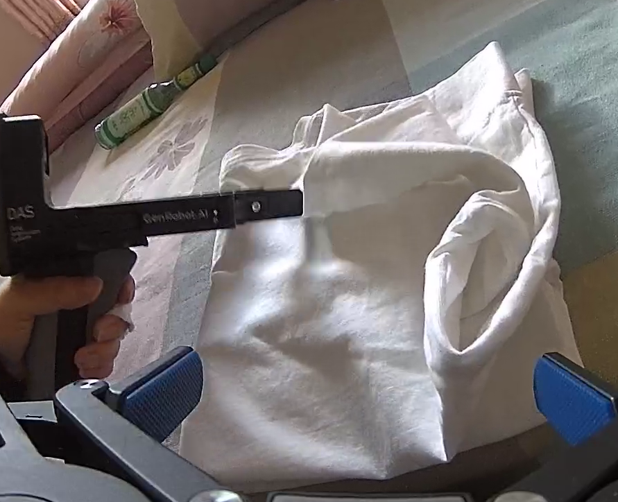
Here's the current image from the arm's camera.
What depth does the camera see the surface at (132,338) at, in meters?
0.394 meters
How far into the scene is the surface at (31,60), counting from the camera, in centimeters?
254.0 centimeters
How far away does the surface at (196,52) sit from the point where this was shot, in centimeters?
75.8 centimeters
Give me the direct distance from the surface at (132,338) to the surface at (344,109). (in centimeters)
25.6 centimeters
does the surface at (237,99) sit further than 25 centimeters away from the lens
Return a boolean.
true
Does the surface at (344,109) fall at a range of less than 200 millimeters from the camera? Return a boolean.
false
